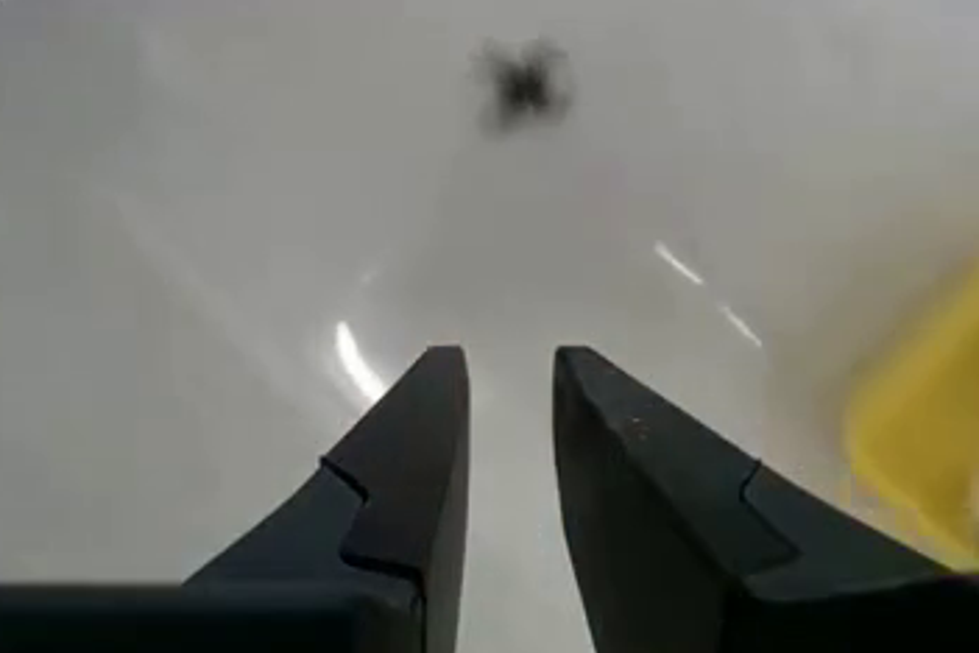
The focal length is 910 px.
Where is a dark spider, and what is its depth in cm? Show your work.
Position in the image: (520, 73)
Opposite edges: (521, 50), (530, 119)
Size in the image = √((530 − 521)² + (119 − 50)²) = 70 px
Physical size ≈ 2.4 cm
Distance from the camera = focal length × physical size / size in the image = 910 × 2.4 / 70 = 31.2 cm
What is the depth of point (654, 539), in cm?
7.4
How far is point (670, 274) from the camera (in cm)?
30.3
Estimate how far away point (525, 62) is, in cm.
30.7
